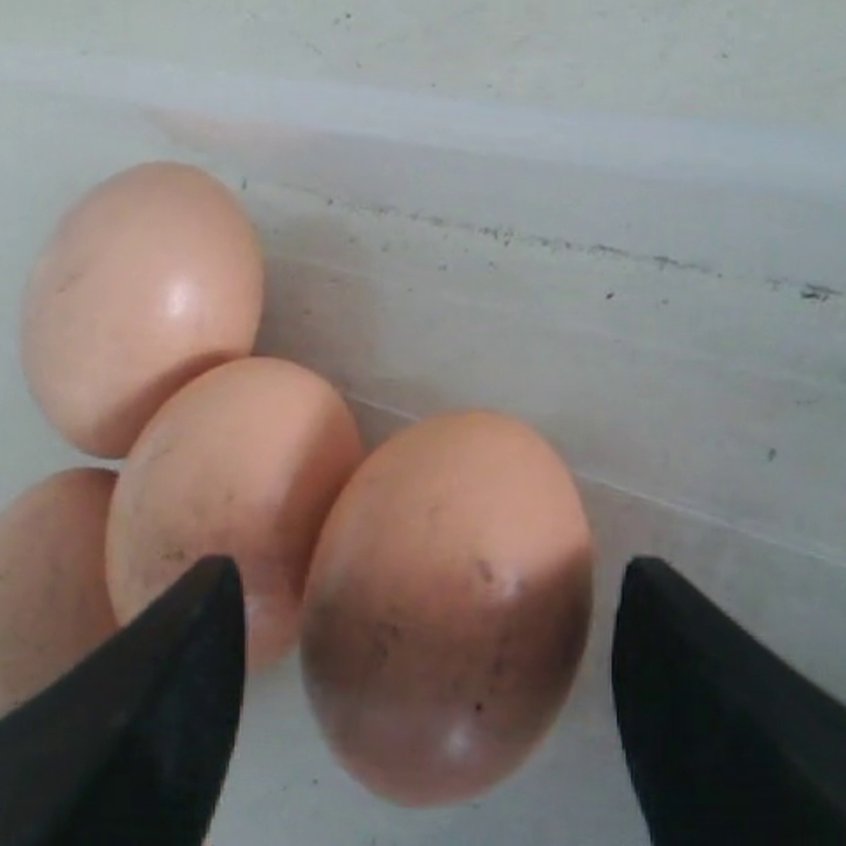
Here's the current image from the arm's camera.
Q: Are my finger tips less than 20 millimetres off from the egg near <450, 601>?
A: yes
